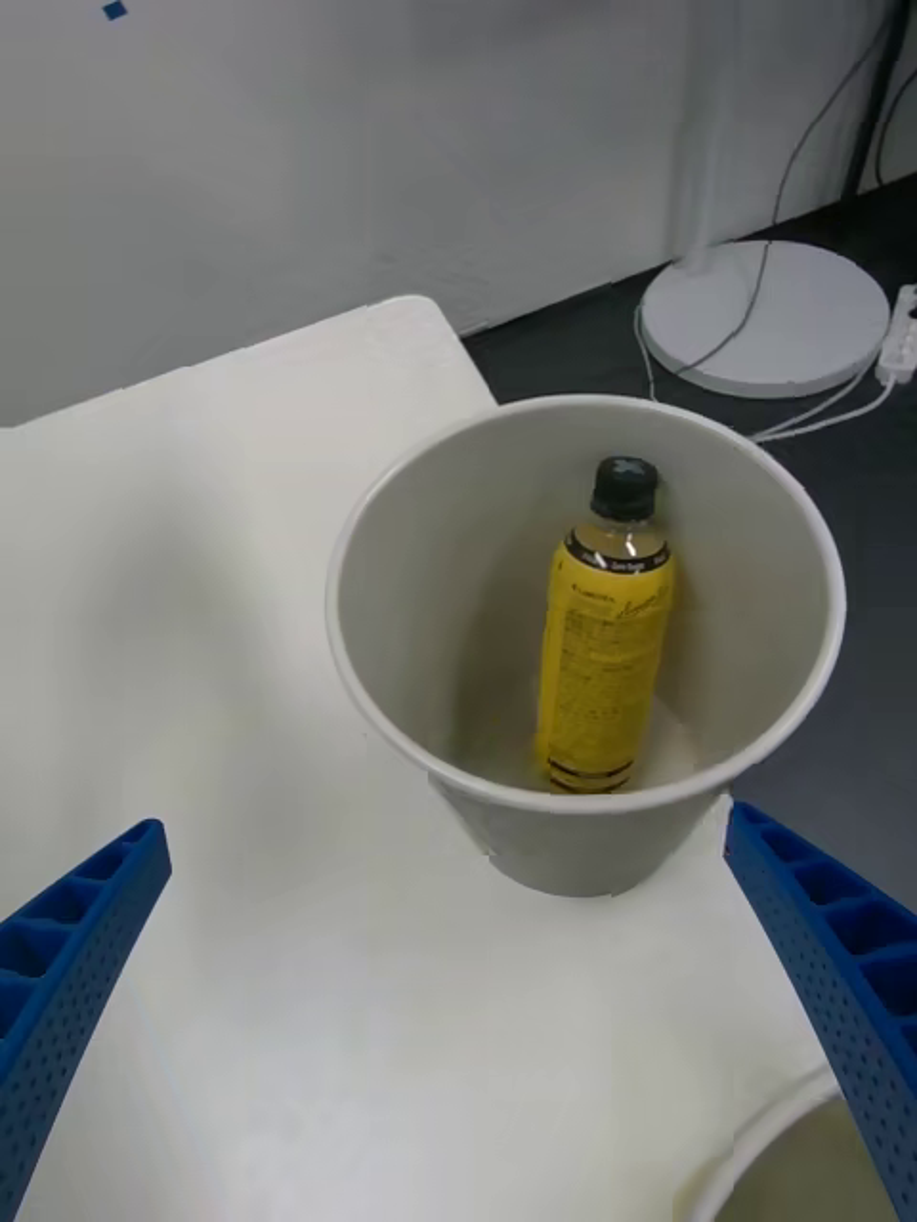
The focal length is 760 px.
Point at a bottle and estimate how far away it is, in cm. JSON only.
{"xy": [610, 596], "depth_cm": 37.1}
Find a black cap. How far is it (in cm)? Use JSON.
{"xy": [621, 489], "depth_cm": 35.7}
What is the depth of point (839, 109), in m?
1.781
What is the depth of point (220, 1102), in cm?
41.9
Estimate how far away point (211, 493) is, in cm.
69.3
